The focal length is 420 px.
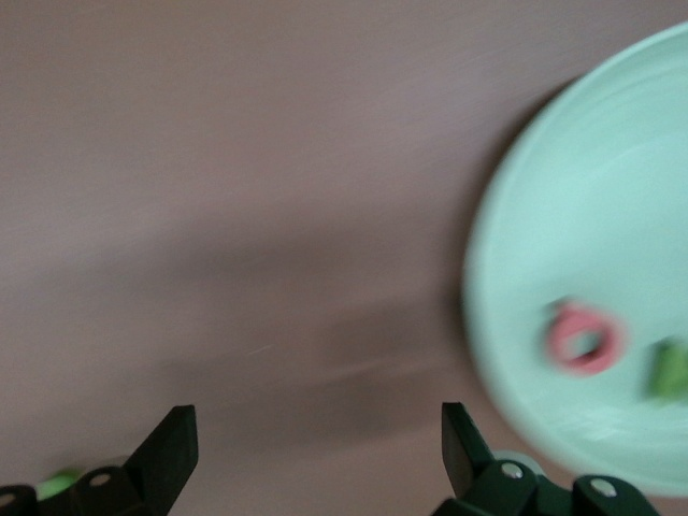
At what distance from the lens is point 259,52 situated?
0.605 ft

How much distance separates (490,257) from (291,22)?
13.6cm

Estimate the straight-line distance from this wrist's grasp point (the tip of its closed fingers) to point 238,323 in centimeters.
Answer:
6.8

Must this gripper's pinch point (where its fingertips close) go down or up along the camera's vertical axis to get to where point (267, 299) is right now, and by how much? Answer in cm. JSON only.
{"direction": "up", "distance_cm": 4.0}

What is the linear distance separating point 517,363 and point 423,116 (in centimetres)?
12.2

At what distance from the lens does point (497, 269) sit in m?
0.186

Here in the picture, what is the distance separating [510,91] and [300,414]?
18.5 centimetres

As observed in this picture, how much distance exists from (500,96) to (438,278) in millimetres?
87

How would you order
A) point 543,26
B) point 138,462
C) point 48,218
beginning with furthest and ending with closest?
point 48,218 → point 543,26 → point 138,462

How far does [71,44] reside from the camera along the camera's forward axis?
7.38 inches

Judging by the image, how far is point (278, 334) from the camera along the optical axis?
20.8 cm

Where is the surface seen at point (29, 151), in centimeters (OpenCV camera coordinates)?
(-15.1, -5.2, 19.7)

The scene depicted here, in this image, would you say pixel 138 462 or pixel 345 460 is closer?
pixel 138 462

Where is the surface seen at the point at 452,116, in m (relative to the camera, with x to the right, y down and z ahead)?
(0.047, -0.064, 0.185)

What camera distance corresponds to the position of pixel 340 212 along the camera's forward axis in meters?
0.196

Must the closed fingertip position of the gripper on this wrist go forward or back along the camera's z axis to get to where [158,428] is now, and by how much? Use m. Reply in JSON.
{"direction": "back", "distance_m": 0.035}

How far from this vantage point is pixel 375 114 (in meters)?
0.187

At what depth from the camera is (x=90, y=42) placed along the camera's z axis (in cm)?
18.7

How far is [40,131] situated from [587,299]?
0.270 m

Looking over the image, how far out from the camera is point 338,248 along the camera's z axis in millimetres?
199

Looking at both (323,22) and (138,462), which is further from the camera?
(323,22)

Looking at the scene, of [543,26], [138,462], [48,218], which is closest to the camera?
[138,462]

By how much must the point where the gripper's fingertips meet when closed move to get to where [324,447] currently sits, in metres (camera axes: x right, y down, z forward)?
(-0.001, 0.039, 0.055)

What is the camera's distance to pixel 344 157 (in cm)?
19.1

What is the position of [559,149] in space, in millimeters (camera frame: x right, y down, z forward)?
(93, -48, 180)

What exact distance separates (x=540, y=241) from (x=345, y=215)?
9.0 cm
